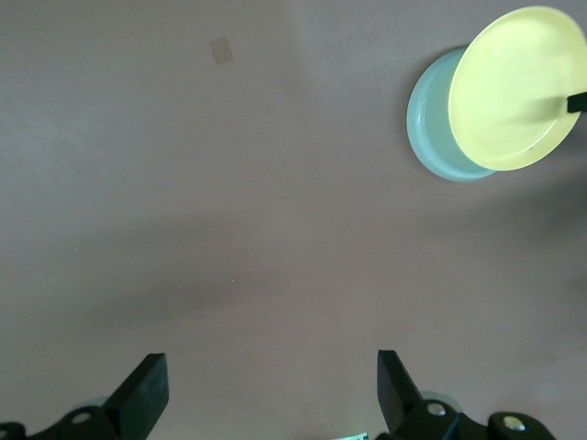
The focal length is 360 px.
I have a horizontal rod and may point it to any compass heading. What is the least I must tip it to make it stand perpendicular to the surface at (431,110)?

2°

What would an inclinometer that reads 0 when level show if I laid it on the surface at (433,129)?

86°

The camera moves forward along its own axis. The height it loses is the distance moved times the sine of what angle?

77°

